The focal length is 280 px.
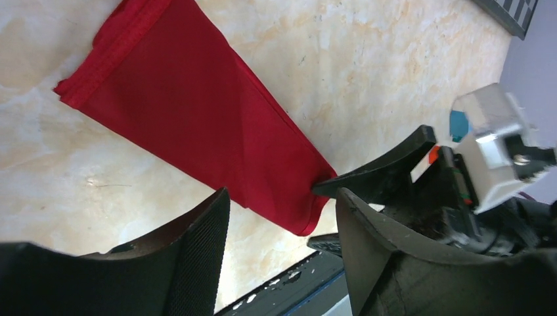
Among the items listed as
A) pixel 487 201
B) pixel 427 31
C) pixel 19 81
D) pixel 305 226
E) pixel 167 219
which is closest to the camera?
pixel 19 81

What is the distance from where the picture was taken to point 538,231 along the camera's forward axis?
212 mm

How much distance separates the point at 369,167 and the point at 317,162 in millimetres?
52

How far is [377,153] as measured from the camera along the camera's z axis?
0.38 m

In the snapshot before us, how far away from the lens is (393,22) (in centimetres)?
31.6

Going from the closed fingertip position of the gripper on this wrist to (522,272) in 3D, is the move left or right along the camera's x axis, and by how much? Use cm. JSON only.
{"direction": "right", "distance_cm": 3.2}

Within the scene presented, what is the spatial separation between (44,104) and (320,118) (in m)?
0.22

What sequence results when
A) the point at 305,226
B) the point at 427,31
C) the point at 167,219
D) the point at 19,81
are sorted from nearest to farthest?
the point at 19,81 → the point at 167,219 → the point at 305,226 → the point at 427,31

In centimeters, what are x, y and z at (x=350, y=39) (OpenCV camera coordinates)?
(6.7, -11.7, 28.1)

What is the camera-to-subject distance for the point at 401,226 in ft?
0.30

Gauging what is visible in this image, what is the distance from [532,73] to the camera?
616 mm

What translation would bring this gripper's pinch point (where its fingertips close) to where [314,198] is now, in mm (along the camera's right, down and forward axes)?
(33, 23, 151)

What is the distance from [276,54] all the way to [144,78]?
4.15 inches

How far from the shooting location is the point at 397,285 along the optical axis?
0.07 m

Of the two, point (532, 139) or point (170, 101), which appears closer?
point (532, 139)

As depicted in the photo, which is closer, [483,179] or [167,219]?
[483,179]

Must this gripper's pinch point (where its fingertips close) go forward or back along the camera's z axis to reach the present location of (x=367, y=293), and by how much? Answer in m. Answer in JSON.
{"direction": "back", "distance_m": 0.055}

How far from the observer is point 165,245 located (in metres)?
0.08

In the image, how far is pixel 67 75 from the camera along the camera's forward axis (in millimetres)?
151

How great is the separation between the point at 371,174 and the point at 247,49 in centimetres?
15.1

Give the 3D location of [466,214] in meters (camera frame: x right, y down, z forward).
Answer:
(0.120, 0.037, 0.184)

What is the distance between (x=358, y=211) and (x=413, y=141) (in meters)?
0.16

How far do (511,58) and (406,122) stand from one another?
424mm

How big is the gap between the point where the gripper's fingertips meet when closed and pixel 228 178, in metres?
0.09

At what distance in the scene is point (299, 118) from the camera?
0.882 feet

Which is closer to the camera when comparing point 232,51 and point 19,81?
point 19,81

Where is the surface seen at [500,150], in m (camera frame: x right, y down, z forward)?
(0.123, -0.004, 0.160)
